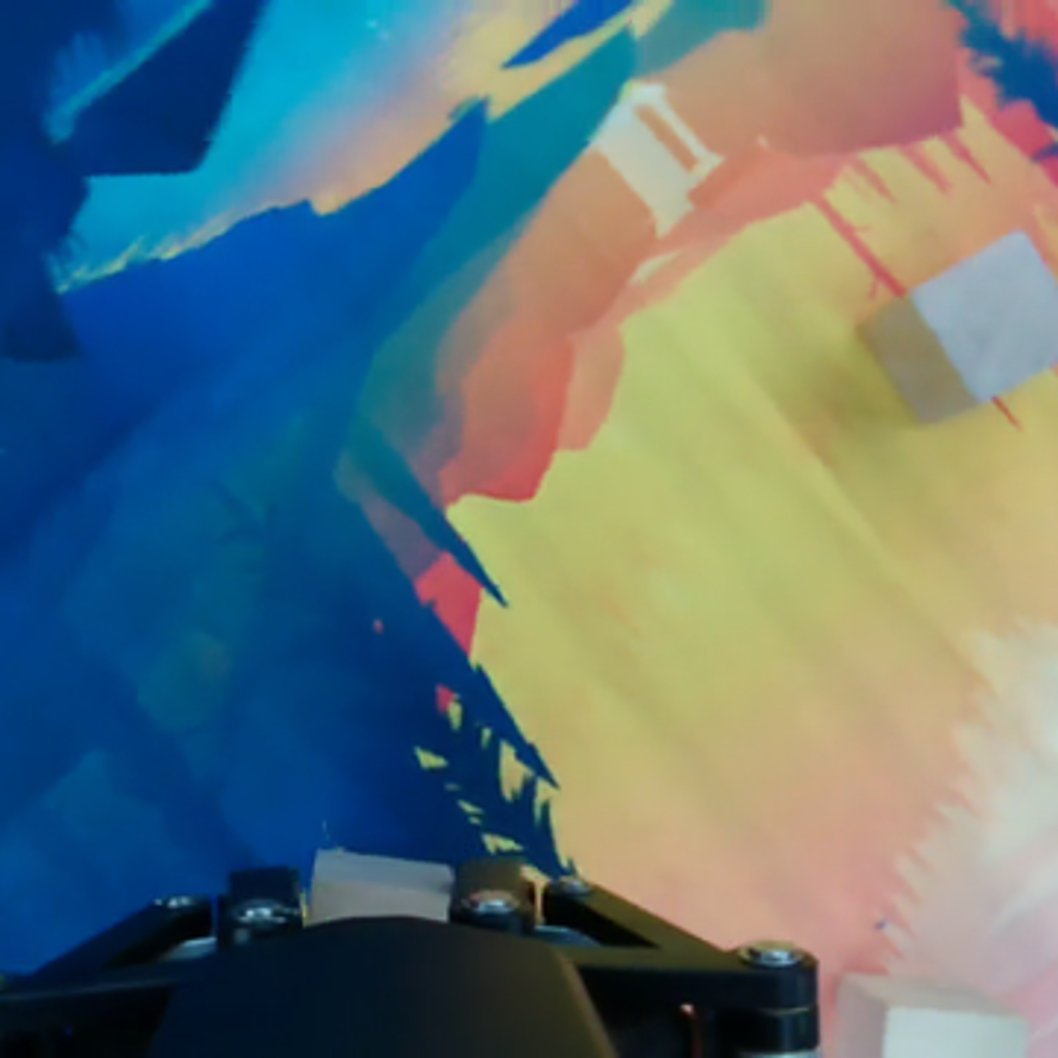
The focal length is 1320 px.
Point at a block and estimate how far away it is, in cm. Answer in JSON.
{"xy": [983, 327], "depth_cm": 28.6}
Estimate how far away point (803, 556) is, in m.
0.312
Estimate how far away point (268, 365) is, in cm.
31.1
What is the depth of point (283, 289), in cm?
31.3
